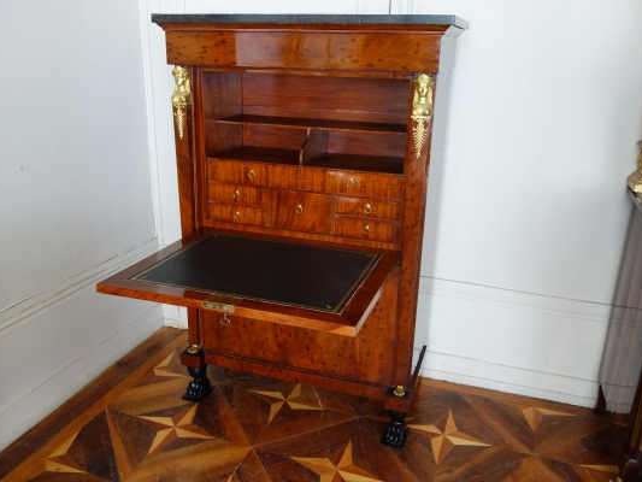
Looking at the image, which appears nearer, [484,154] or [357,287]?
[357,287]

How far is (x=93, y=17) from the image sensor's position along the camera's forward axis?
2.44 metres

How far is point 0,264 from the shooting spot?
2147mm

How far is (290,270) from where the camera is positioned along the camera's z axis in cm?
189

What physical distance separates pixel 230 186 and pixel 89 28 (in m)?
0.94

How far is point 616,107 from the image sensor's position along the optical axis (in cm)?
222

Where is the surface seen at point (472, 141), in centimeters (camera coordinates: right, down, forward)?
(64, -42, 242)

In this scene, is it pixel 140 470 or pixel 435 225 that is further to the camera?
pixel 435 225

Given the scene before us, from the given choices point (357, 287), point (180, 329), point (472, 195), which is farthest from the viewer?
point (180, 329)

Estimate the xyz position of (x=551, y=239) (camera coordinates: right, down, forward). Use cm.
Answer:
(98, -1, 244)

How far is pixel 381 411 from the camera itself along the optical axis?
2497mm

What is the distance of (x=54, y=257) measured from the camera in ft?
7.92

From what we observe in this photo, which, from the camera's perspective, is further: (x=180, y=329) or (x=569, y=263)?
(x=180, y=329)

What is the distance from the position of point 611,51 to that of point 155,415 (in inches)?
91.7

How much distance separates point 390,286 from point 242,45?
1036 millimetres

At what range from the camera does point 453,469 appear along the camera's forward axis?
7.06ft

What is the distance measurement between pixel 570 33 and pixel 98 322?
240 cm

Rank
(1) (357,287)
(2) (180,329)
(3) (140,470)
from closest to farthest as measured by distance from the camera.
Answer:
(1) (357,287)
(3) (140,470)
(2) (180,329)

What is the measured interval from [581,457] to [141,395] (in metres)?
1.86

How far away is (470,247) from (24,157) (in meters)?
1.88

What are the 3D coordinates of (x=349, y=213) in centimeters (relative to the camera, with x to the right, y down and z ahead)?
(11, -10, 217)

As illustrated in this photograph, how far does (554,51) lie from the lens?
223cm

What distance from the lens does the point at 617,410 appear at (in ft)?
7.08
